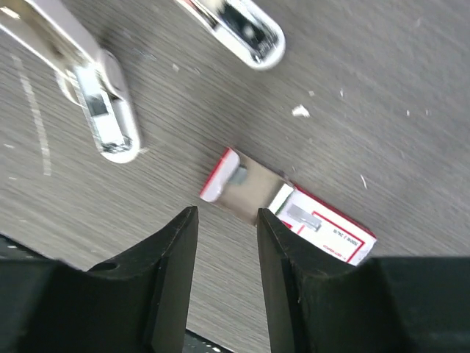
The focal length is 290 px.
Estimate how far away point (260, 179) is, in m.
0.195
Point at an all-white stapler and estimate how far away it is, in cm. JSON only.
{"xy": [89, 71], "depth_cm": 16.0}
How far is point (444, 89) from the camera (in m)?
0.177
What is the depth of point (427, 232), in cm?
20.5
